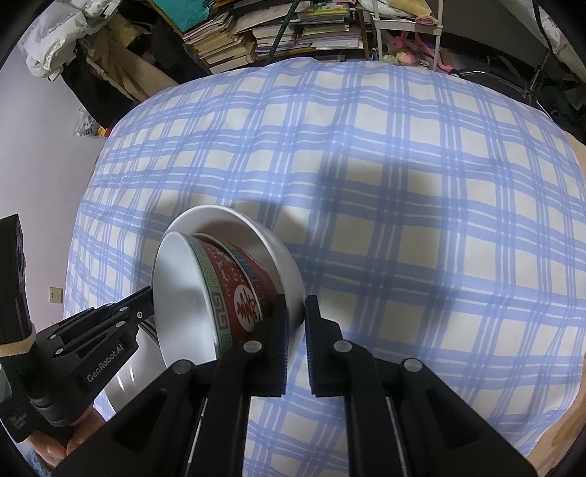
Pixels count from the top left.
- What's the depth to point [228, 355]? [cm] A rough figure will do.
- About 7 centimetres.
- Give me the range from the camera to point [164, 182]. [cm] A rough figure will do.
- About 23 centimetres.
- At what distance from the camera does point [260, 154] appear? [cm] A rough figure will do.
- About 20 centimetres.
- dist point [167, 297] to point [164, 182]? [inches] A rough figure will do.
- About 6 inches.
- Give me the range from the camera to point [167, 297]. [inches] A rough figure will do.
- About 6 inches.
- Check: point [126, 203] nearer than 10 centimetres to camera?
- No.
